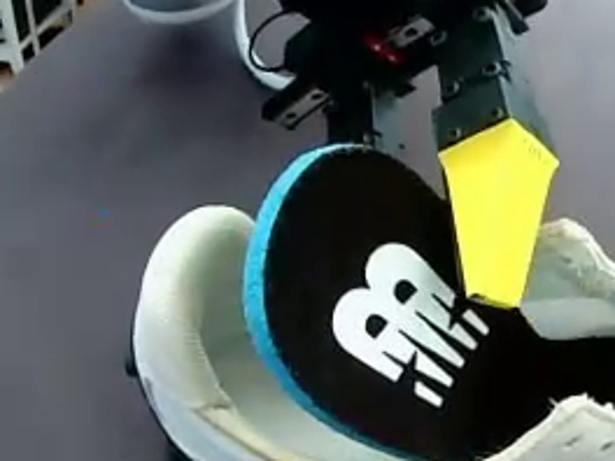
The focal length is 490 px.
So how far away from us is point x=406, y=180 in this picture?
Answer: It's 117 mm away.
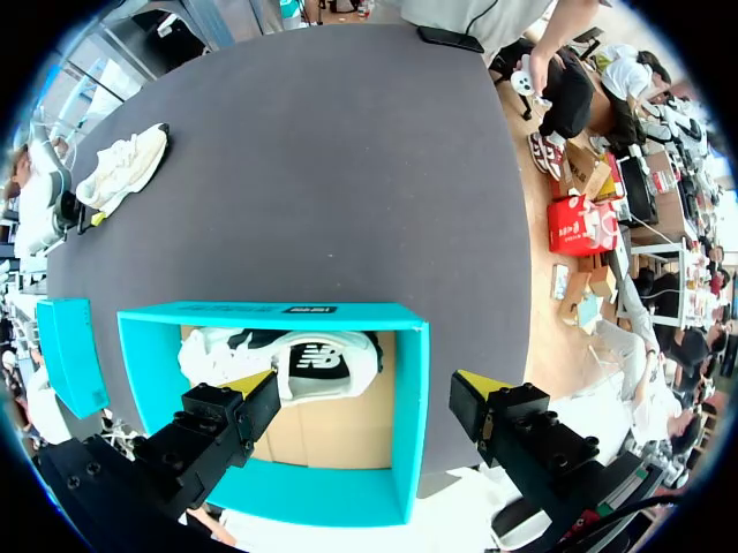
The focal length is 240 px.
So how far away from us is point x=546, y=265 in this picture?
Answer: It's 1122 mm away.
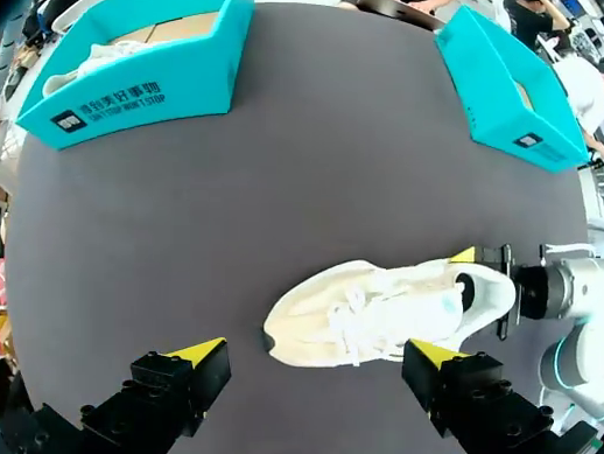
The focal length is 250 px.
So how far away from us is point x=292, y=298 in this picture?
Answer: It's 242 mm away.
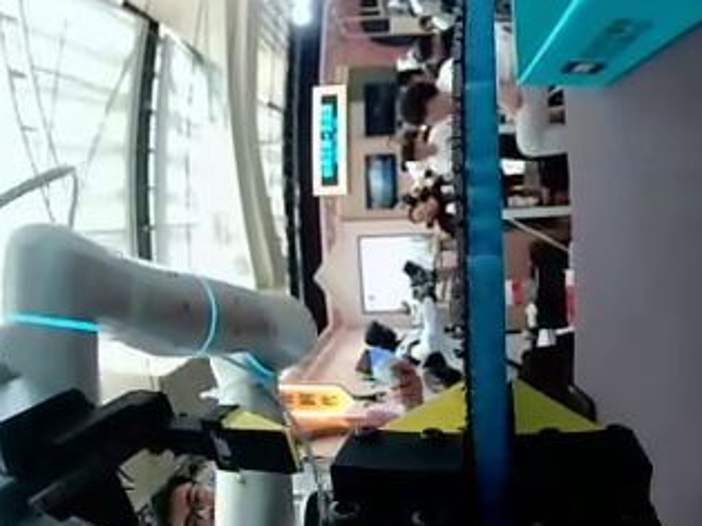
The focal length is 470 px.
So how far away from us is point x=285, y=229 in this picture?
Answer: It's 7523 mm away.
